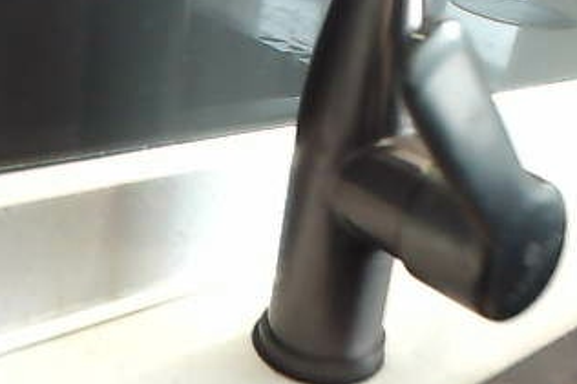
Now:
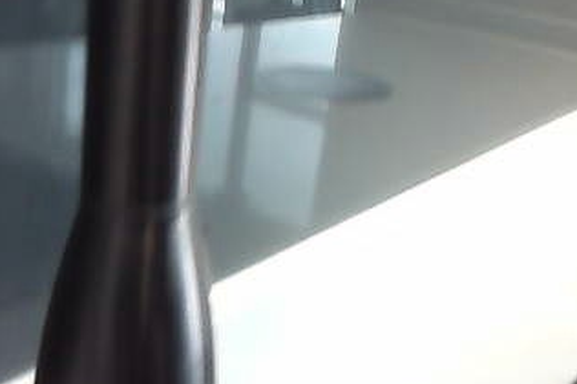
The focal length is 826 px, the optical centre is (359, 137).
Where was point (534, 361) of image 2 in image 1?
out of view
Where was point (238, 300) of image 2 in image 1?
hidden
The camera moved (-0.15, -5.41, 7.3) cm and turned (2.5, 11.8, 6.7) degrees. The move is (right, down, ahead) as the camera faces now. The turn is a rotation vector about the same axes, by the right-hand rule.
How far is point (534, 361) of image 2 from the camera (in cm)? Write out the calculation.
Same point in image 1: out of view, so can't triangulate
Depth by eye ≈ 41.2 cm
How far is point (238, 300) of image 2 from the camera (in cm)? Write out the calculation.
Same point in image 1: hidden, so can't triangulate
Depth by eye ≈ 34.0 cm
